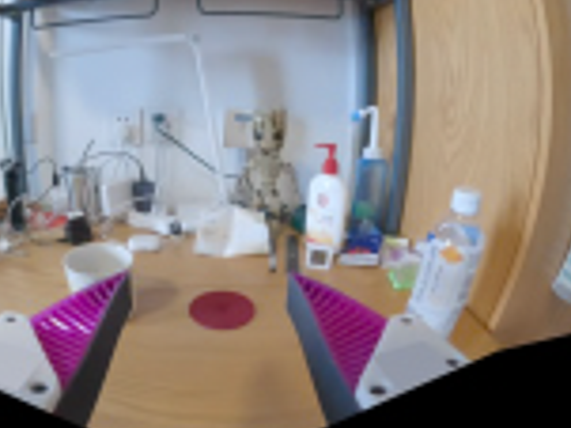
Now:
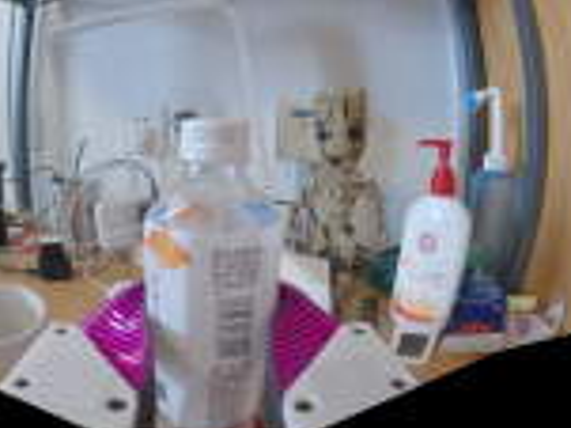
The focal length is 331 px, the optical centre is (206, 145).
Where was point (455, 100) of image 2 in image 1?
[351, 105]
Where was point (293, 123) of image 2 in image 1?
[235, 124]
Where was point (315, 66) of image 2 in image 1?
[251, 82]
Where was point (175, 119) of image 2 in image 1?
[153, 120]
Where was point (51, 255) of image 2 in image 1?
[78, 226]
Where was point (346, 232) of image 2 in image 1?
[272, 194]
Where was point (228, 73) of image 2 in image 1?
[189, 86]
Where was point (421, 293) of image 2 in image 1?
[321, 229]
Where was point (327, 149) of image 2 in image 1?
[261, 145]
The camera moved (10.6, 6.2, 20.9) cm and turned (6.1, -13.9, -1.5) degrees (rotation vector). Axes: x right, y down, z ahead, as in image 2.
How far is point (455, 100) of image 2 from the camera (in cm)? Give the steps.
Same point in image 1: (351, 105)
Lens distortion: too large to triangulate
Depth by eye ≈ 41.8 cm
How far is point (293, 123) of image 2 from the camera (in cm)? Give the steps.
Same point in image 1: (235, 124)
Lens distortion: small
With the camera's turn undone = (235, 124) rotated by (-6.1, 13.9, 1.5) degrees = (319, 161)
Parallax in y = 161 − 123 = 38 px
Pixels from centre = 161 − 145 = 16 px
Depth = (focal length × move down − pixels from centre × move ahead) ÷ parallax = (331 × 6.2 − 16 × 20.9) ÷ 38 = (2052.2 − 334.4) ÷ 38 = 1717.8 ÷ 38 = 45.2 cm
